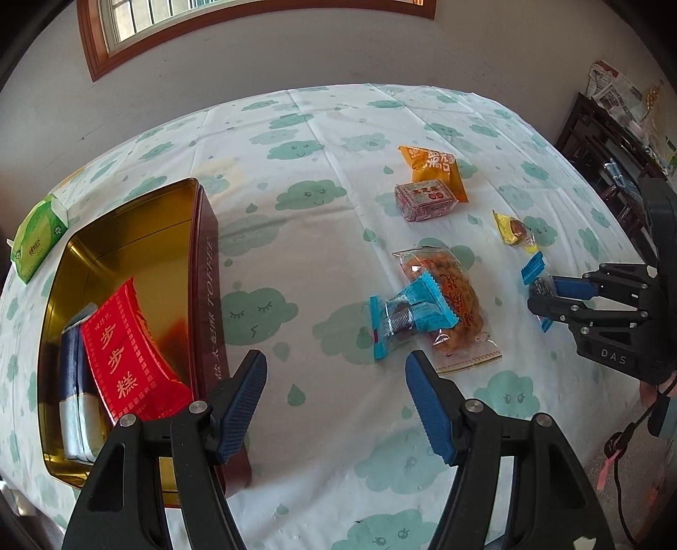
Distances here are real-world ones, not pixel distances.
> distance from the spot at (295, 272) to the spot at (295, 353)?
Approximately 0.063 m.
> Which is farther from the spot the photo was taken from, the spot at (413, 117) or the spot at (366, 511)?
The spot at (413, 117).
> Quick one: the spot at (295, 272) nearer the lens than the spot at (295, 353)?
No.
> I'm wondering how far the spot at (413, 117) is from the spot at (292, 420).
Approximately 0.444 m.
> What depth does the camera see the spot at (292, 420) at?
Approximately 0.144 m.
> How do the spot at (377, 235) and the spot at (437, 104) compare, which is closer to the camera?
The spot at (377, 235).
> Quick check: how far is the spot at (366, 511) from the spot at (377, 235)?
Approximately 0.208 m.
